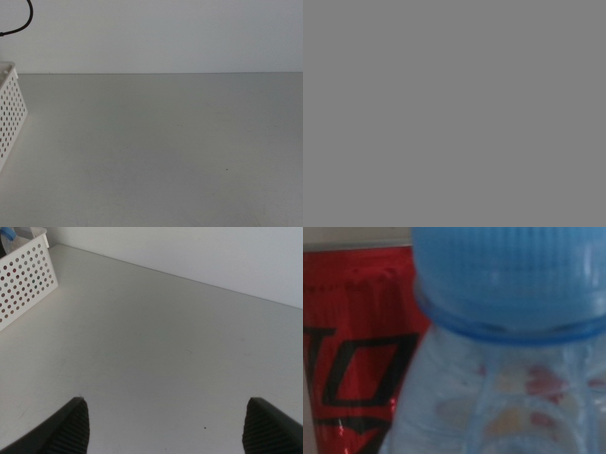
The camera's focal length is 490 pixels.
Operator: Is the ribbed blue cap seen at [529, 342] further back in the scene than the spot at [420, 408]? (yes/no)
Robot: Yes.
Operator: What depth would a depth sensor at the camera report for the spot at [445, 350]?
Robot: 309 mm.
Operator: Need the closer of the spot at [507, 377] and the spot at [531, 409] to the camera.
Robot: The spot at [531, 409].
